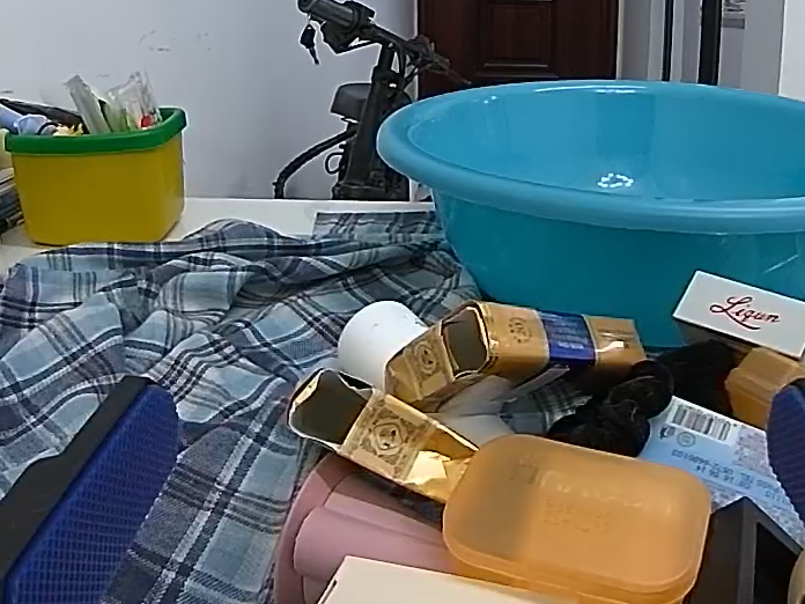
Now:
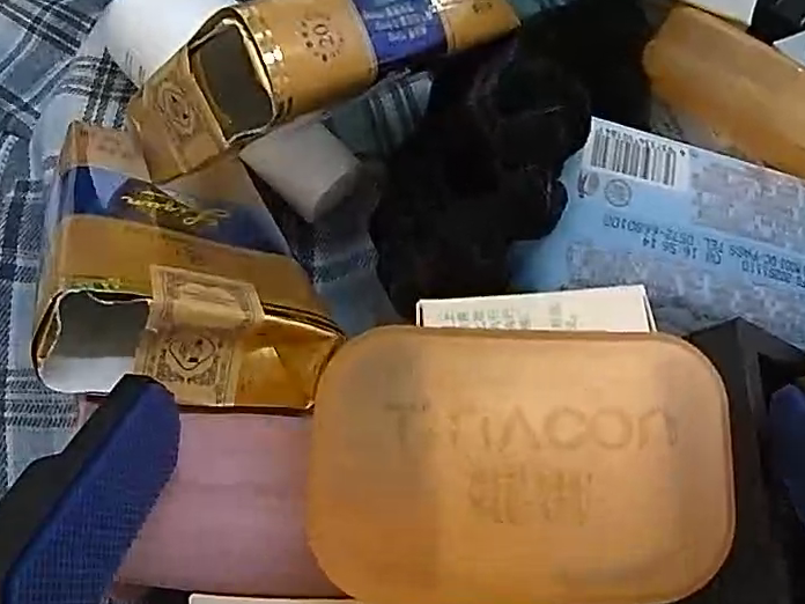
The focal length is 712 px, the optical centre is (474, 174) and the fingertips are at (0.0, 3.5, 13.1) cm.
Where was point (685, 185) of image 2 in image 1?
[732, 442]
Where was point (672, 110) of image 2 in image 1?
[738, 410]
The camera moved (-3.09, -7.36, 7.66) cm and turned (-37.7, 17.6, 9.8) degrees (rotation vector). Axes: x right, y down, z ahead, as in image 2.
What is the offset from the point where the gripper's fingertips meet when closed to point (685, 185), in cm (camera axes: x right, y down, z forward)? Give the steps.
Same point in image 1: (732, 442)
Lens distortion: too large to triangulate
Estimated depth ≈ 14.8 cm
Right of the camera = (x - centre x) × depth / focal length = (685 - 474) × 14.8 / 712 = 4.4 cm
Down from the camera = (y - centre y) × depth / focal length = (185 - 174) × 14.8 / 712 = 0.2 cm
From the fingertips = (right, down, depth) - fingertips = (4.4, 0.2, 14.8) - (0.0, 3.5, 13.1) = (4.4, -3.3, 1.7) cm
Would the fingertips close on that exact spot? no
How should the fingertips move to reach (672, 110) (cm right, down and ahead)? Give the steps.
Same point in image 1: (738, 410)
Lens distortion: too large to triangulate
Estimated depth ≈ 16.7 cm
Right of the camera ≈ 4.8 cm
Down from the camera ≈ -1.6 cm
From the fingertips = (right, down, depth) - fingertips = (4.8, -1.6, 16.7) - (0.0, 3.5, 13.1) = (4.8, -5.1, 3.6) cm
Would the fingertips close on that exact spot? no
